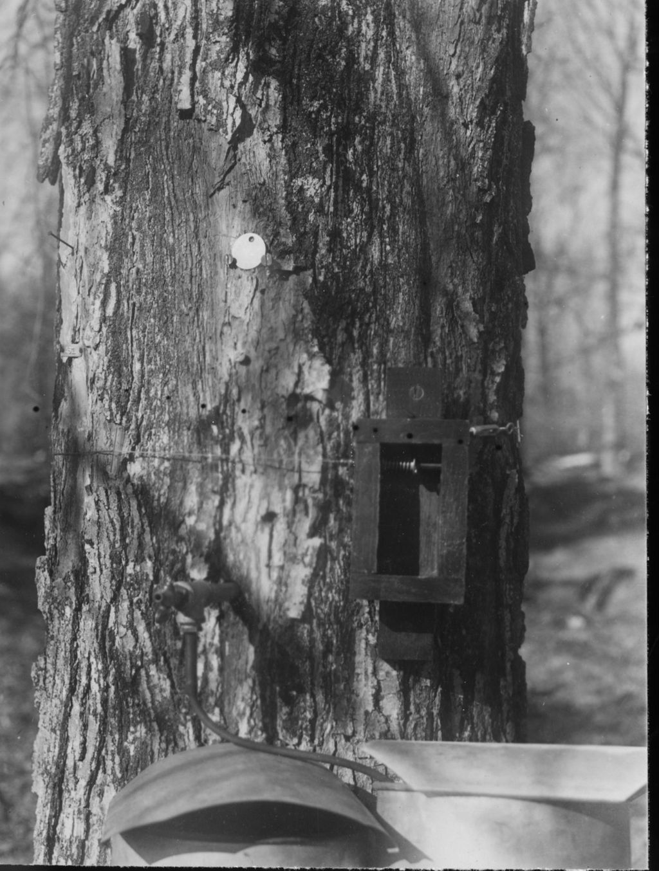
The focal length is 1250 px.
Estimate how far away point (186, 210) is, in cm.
146.9
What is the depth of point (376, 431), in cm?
141.5
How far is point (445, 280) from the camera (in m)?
1.469
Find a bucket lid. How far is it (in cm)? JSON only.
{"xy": [230, 788], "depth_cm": 126.7}
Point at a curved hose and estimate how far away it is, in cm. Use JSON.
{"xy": [258, 745], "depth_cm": 136.9}
